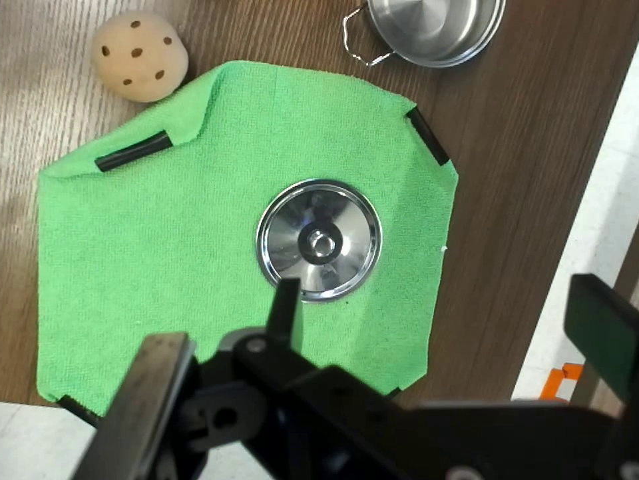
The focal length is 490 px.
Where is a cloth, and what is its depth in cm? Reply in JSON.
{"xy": [154, 247], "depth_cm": 34.8}
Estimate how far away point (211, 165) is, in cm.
34.2
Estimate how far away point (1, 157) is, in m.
0.313
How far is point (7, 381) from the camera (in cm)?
34.8
